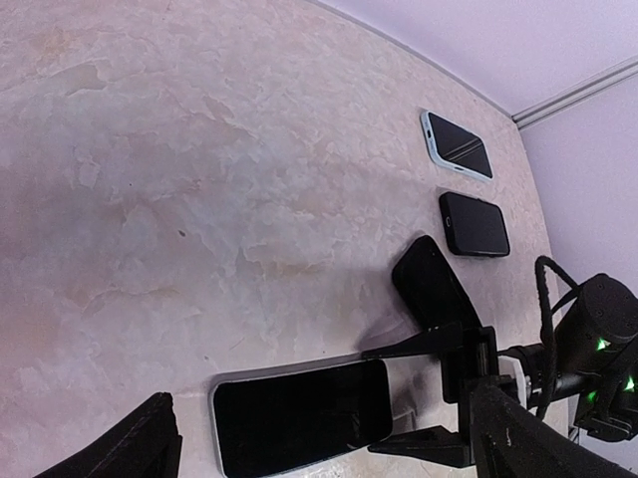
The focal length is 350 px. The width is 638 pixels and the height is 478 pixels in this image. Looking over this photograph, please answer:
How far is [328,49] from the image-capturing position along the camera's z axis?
0.357 meters

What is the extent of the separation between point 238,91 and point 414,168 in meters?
0.212

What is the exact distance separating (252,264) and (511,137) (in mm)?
629

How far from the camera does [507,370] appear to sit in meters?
0.211

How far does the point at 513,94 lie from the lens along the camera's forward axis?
63.0 centimetres

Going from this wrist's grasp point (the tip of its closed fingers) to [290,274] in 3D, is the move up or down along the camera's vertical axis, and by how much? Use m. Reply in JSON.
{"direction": "up", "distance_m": 0.025}

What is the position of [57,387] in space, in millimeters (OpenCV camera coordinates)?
(-149, 84, 148)

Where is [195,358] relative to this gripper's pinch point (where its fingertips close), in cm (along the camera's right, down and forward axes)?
(-7.9, 2.4, 10.8)

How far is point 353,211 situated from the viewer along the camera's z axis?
31.0cm

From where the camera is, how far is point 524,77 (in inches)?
22.45

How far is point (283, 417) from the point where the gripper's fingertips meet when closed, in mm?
145

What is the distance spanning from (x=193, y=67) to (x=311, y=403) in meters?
0.277

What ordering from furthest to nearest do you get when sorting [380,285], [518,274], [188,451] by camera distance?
[518,274], [380,285], [188,451]

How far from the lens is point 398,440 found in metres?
0.246

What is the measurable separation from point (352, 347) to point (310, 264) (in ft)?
0.245

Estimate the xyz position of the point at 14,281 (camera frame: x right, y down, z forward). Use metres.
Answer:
(-0.176, 0.024, 0.148)

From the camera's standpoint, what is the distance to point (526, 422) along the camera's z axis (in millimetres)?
67

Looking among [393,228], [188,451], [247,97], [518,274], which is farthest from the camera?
[518,274]

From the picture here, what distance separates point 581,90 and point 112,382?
0.918 m

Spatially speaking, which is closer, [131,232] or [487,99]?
[131,232]

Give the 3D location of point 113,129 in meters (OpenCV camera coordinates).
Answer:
(-0.141, -0.075, 0.204)

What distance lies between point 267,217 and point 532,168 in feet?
2.387

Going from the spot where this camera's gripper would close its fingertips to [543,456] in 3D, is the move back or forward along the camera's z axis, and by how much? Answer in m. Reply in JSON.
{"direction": "back", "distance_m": 0.038}

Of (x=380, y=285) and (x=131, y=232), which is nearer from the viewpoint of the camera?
(x=131, y=232)

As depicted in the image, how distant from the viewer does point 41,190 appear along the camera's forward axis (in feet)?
0.552

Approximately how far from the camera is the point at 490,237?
429 millimetres

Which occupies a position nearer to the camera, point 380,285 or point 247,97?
point 247,97
